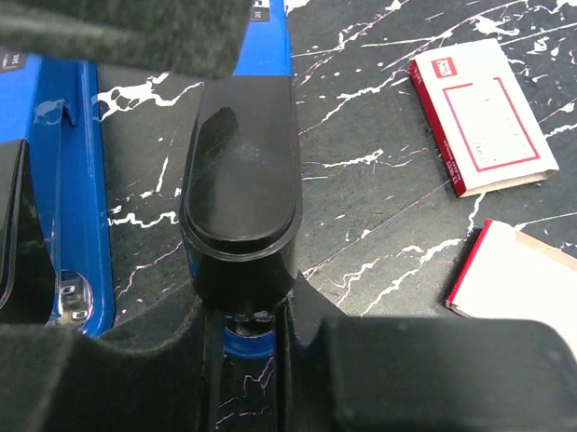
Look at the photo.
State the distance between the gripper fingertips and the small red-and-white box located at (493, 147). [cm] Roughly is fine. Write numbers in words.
eleven centimetres
